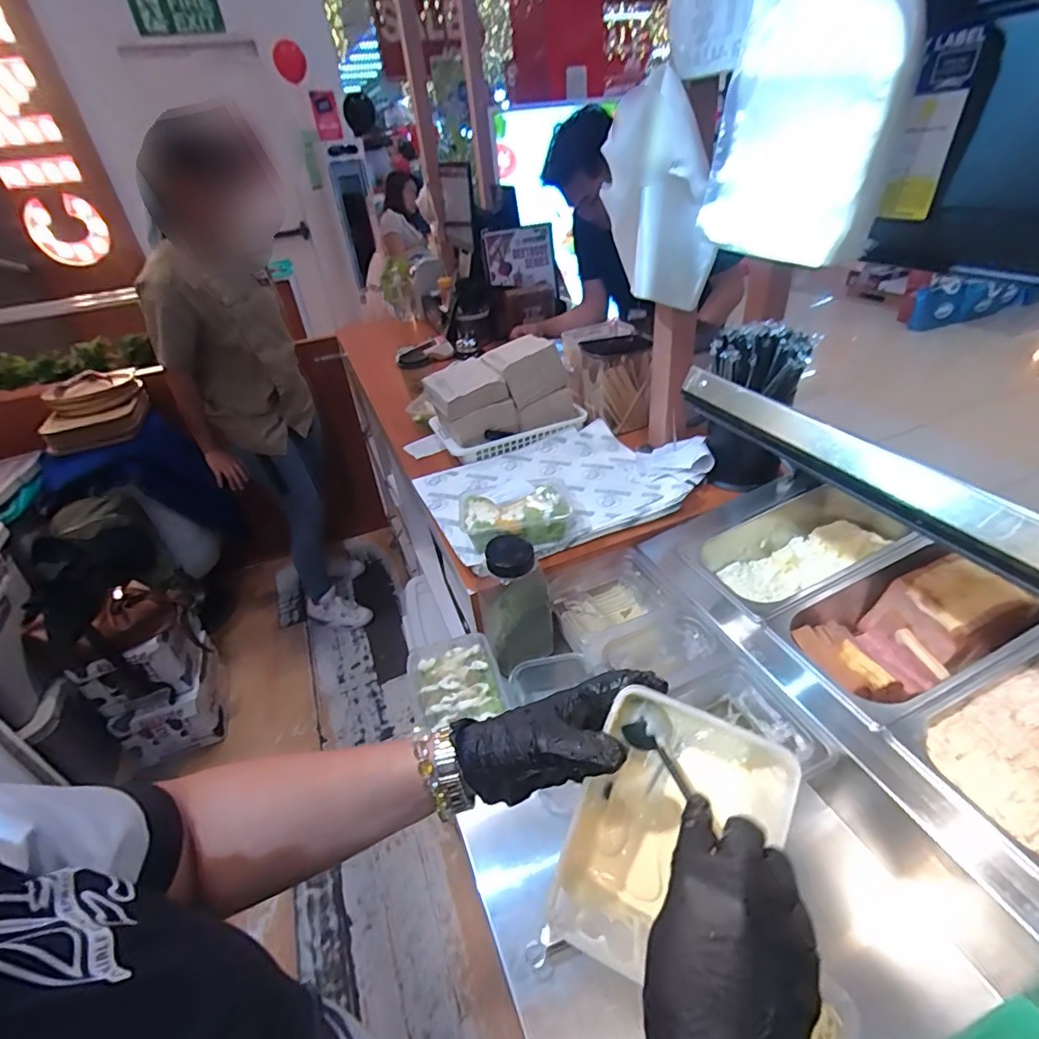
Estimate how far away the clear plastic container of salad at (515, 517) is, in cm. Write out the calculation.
Edges: (460, 526), (573, 511)
Physical size ≈ 18.0 cm
Size in pixels = √((573 - 460)² + (526 - 511)²) = 114 px
Focal length ≈ 530 px
Distance = focal length · physical size / size in pixels = 530 · 18.0 / 114 = 83.7 cm
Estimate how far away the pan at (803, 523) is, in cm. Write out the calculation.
Edges: (697, 561), (927, 542)
Physical size ≈ 34.4 cm
Size in pixels = √((927 - 697)² + (561 - 542)²) = 231 px
Distance = focal length · physical size / size in pixels = 530 · 34.4 / 231 = 78.9 cm
